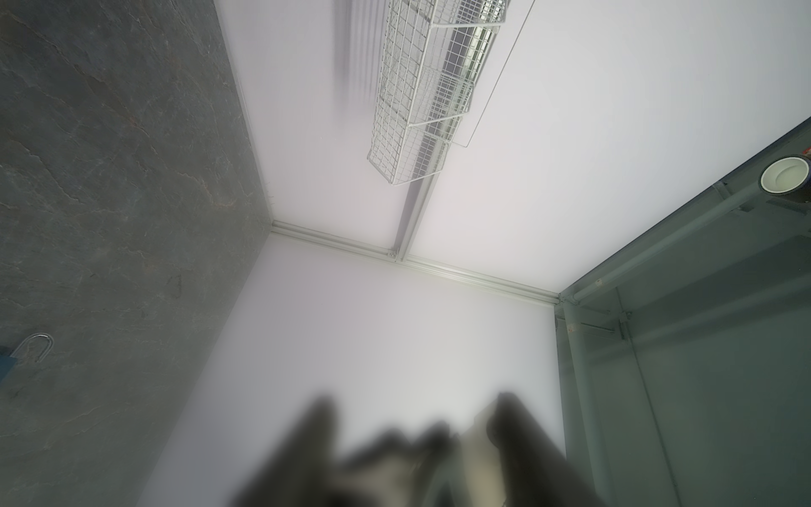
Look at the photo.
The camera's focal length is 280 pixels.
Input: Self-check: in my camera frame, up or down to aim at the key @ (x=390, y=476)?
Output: down
